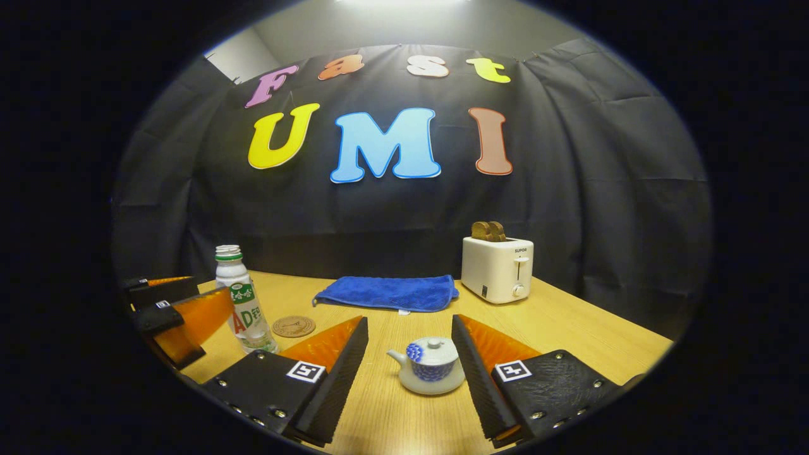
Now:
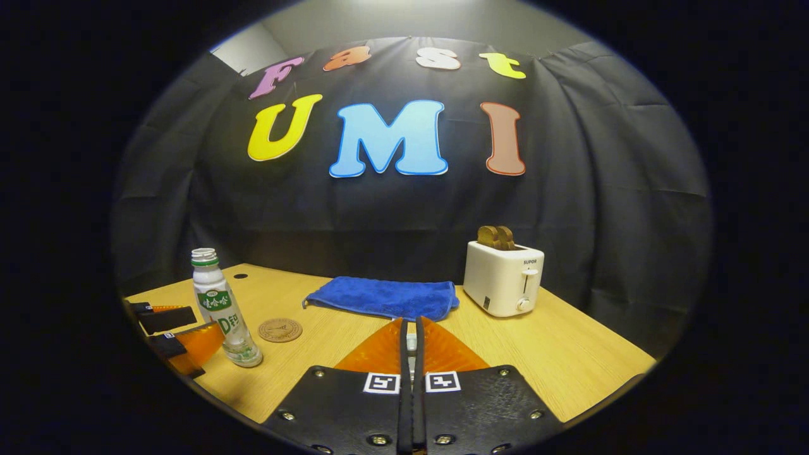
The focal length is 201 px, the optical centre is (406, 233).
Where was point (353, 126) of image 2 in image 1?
[351, 133]
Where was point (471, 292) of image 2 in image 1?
[469, 284]
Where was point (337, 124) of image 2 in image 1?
[335, 132]
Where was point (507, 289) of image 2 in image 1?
[502, 277]
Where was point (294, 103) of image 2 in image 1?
[292, 112]
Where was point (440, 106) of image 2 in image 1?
[431, 113]
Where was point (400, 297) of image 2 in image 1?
[404, 291]
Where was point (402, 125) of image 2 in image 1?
[397, 132]
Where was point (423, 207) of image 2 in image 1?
[420, 208]
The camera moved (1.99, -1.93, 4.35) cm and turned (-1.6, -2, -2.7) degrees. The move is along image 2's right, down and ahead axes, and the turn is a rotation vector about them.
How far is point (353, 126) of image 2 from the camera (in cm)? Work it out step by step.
Same point in image 1: (351, 133)
Lens distortion: too large to triangulate
Estimated depth ≈ 55.8 cm
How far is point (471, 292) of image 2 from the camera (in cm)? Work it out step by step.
Same point in image 1: (469, 284)
Lens distortion: too large to triangulate
Estimated depth ≈ 50.4 cm
